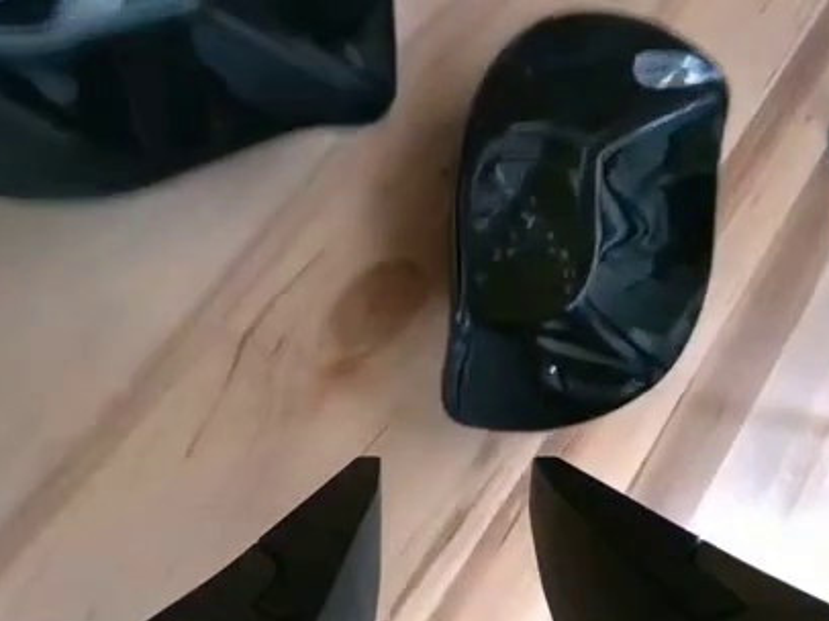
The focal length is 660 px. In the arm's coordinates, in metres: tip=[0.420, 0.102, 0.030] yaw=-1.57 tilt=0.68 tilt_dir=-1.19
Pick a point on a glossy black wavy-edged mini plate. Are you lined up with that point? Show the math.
Glossy black wavy-edged mini plate: at (591, 144)
Going straight down, the gripper lands at: (347, 441)
Gap right in the image ~ 0.043 m
Gap up in the image ~ 0.061 m
Image right, in the arm's axes = (cos(yaw), sin(yaw)) = (cos(-1.57), sin(-1.57)) = (0.001, -1.000)
Image up, in the arm's axes = (-sin(yaw), cos(yaw)) = (1.000, 0.001)
Move = gap right * image right + gap up * image up = 0.043 * (0.001, -1.000) + 0.061 * (1.000, 0.001) = (0.061, -0.043) m
Goal = tip + move = (0.420, 0.102) + (0.061, -0.043) = (0.481, 0.059) m
Distance to move = sqrt(0.061**2 + (-0.043)**2) = 0.075 m
Lined up (within 0.02 m)? 0.075 >= 0.02, so no
